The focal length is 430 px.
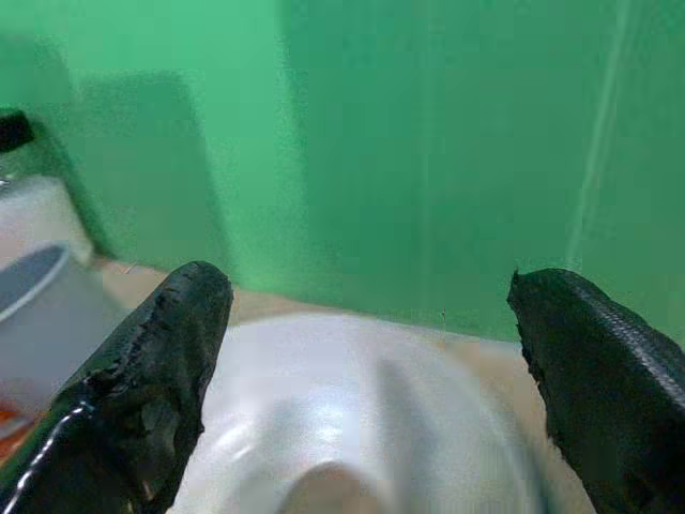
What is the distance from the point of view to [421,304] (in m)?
0.295

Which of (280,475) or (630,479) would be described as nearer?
(630,479)

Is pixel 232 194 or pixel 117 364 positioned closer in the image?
pixel 117 364

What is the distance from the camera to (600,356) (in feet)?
0.227

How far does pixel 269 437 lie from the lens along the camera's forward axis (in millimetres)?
221

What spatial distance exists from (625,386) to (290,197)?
273 millimetres

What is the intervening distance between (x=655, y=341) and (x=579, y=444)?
2.2 cm

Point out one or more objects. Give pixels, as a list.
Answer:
- white bowl (353, 428)

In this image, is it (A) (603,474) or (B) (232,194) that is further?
(B) (232,194)

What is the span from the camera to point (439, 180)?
261 mm

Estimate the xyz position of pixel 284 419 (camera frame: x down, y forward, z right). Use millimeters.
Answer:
(86, 224, -30)

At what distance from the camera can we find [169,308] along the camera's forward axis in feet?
0.243

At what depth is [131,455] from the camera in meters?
0.062

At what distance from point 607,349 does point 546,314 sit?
0.056 ft

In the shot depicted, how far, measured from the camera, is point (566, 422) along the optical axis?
7.8 cm

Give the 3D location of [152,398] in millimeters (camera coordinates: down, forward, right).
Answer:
(22, 65, -29)

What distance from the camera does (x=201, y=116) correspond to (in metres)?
0.327

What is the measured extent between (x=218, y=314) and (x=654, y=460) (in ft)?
0.250
